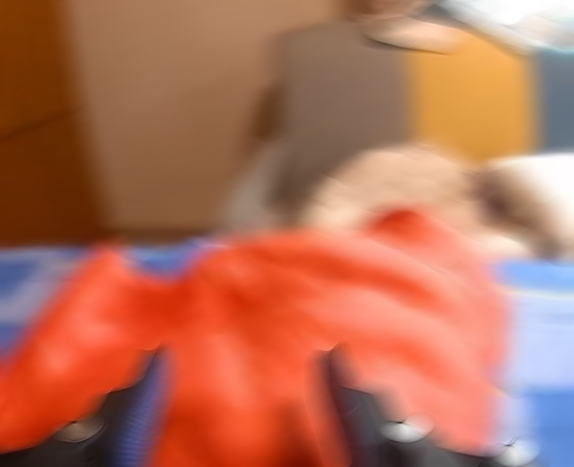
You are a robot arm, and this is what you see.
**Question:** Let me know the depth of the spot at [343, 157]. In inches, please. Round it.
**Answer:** Roughly 42 in from the viewpoint.

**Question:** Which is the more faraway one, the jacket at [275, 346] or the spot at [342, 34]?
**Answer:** The spot at [342, 34] lies farther out.

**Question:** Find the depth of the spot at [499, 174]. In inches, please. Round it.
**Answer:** Around 30 in.

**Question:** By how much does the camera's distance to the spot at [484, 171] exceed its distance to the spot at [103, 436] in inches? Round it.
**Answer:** Depth difference is 29 in.

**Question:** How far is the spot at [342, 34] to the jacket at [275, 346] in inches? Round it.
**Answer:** ~41 in

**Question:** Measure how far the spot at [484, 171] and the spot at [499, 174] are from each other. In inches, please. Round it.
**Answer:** 2 in or so.

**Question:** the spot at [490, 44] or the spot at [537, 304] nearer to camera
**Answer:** The spot at [537, 304] is closer.

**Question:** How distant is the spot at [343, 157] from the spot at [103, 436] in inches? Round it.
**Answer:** It comes to 41 in.

